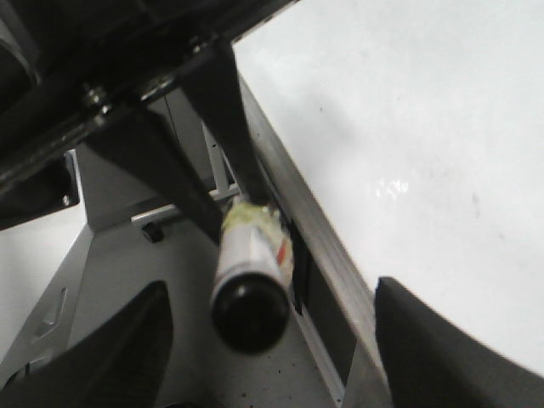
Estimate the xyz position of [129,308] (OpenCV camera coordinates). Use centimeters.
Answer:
(-3.3, 2.5, 9.3)

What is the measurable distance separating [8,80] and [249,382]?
880 mm

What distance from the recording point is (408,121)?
240 mm

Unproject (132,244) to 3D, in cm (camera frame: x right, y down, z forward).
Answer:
(-44.6, 15.3, 130.0)

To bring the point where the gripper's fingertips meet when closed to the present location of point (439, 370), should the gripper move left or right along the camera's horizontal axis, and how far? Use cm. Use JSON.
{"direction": "right", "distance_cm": 2.9}

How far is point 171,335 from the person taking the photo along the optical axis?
0.107 m

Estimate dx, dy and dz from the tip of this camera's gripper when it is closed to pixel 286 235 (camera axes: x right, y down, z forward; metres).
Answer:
(0.004, -0.016, 0.041)

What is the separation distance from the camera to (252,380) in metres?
1.013

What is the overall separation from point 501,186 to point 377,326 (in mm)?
126

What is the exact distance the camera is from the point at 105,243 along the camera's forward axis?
51.60 inches

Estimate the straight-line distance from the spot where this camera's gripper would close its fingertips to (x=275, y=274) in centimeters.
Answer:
1.9

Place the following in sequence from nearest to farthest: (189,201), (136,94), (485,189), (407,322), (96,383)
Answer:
(96,383) → (407,322) → (136,94) → (189,201) → (485,189)

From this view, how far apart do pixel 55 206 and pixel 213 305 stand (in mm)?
384

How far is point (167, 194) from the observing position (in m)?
0.165

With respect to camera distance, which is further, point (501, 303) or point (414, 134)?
point (414, 134)

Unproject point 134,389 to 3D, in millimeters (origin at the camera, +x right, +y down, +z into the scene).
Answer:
(-28, 39, 84)

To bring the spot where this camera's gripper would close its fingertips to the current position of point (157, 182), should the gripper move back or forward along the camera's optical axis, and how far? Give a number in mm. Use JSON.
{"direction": "forward", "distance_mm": 44}

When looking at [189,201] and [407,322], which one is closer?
[407,322]

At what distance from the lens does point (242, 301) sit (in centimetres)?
9.3

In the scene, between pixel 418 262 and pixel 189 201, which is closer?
pixel 189 201

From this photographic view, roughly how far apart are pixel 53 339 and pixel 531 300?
440 mm

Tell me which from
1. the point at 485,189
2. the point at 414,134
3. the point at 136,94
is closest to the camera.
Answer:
the point at 136,94

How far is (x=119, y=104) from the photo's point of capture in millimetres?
144

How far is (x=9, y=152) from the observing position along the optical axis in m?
0.156

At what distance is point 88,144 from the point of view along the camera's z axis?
15.4 cm

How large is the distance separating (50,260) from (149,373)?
370 millimetres
